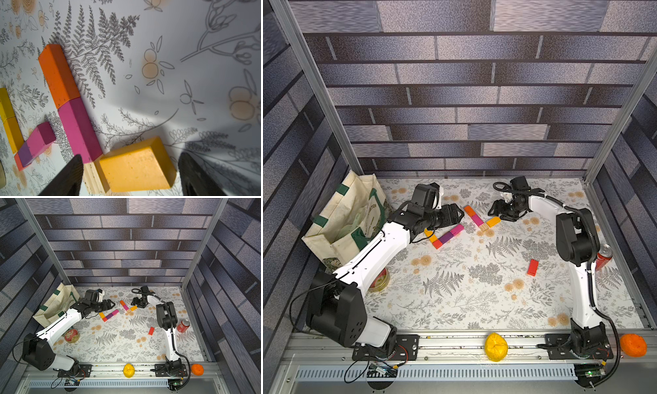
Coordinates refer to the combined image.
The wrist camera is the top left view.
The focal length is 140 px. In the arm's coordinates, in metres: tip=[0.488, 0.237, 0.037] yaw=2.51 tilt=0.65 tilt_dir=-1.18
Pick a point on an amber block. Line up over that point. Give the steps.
Amber block: at (136, 167)
Where the gripper would land: (135, 156)
Error right in the picture ≈ 0.001 m
Error up in the picture ≈ -0.009 m
Picture right, in the arm's axes = (cos(yaw), sin(yaw)) = (cos(2.51), sin(2.51)) = (-0.807, 0.590)
Picture up, in the arm's axes = (-sin(yaw), cos(yaw)) = (-0.590, -0.807)
Move = error right × picture right + error up × picture up = 0.001 × (-0.807, 0.590) + (-0.009) × (-0.590, -0.807) = (0.005, 0.008) m
Goal = tip + move = (0.488, 0.237) + (0.005, 0.008) = (0.493, 0.245) m
Distance to move = √(0.005² + 0.008²) = 0.009 m
Lined up before moving (within 0.02 m)? 0.009 < 0.02, so yes
